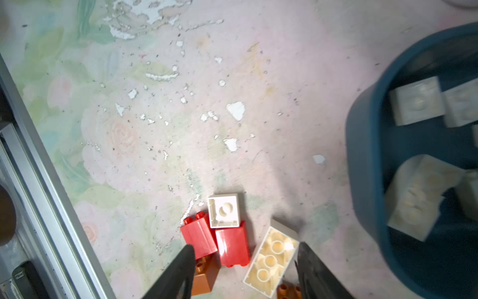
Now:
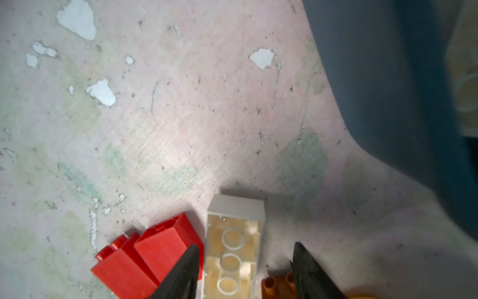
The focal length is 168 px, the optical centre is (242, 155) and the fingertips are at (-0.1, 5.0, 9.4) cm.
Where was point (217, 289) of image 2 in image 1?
[256, 276]
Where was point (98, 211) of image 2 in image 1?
[195, 202]
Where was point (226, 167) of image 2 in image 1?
[280, 205]
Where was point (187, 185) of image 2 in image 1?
[254, 207]
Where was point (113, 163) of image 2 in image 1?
[219, 179]
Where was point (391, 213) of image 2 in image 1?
[369, 269]
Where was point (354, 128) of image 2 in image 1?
[357, 210]
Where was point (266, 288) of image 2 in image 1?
[281, 289]
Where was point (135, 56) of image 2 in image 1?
[256, 134]
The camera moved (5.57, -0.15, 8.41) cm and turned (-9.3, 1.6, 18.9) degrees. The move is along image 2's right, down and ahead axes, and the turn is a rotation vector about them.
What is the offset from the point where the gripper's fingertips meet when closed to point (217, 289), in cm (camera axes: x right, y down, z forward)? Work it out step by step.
In image 1: (256, 276)
Lens distortion: small, but non-square pixels can throw off triangulation
Depth ≈ 10.5 cm
Right of the camera ≈ -1.6 cm
Down from the camera ≈ 7.8 cm
Offset = (right, down, depth) - fingertips = (-1.6, 7.8, 10.5) - (-0.1, 5.0, 9.4) = (-1.5, 2.8, 1.1) cm
Would closing now pinch that exact spot? no
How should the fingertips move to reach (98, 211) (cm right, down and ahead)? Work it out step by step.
In image 1: (195, 202)
Lens distortion: small
With the camera's turn undone = (195, 202) rotated by (9.3, -1.6, -18.9) degrees = (205, 187)
Parallax in x = 205 - 98 = 107 px
Pixels from centre = 205 - 242 = -37 px
Depth = (focal length · move right - pixels from centre · move ahead) / parallax = (168 · 5.57 - (-37) · 8.41) / 107 = (935.76 - (-311.17)) / 107 = 1246.93 / 107 = 11.7 cm
Right of the camera ≈ -10.1 cm
Down from the camera ≈ 3.6 cm
Offset = (right, down, depth) - fingertips = (-10.1, 3.6, 11.7) - (-0.1, 5.0, 9.4) = (-10.0, -1.4, 2.3) cm
Would closing now pinch that exact spot? no
